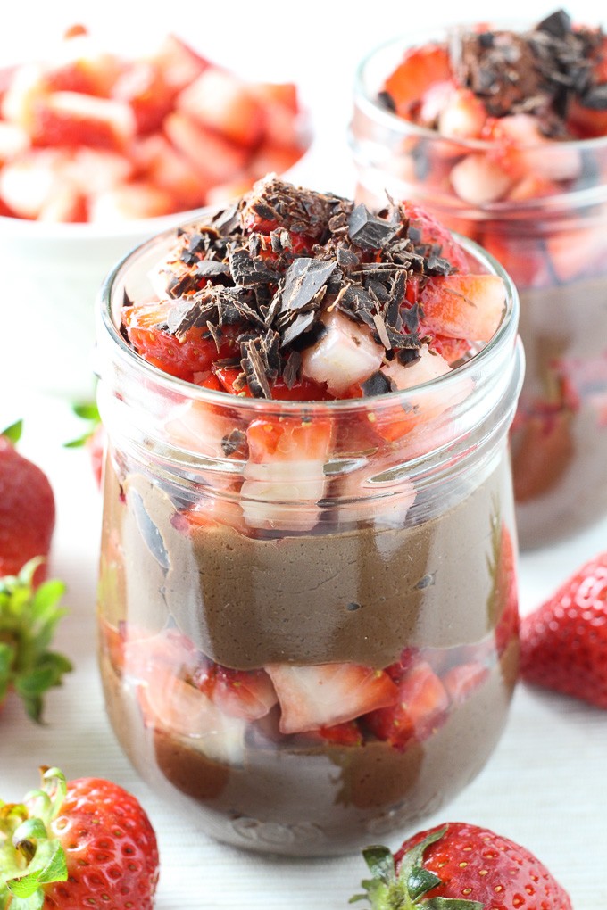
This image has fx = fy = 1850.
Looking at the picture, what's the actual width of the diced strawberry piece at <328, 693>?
0.5 in
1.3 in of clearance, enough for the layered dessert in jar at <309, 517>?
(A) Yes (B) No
B
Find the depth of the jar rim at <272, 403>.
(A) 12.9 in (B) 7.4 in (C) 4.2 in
A
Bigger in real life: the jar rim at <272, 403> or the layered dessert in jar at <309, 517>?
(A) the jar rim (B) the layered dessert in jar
B
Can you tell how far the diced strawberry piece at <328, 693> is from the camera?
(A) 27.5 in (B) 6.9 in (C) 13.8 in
C
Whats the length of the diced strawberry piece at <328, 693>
0.9 in
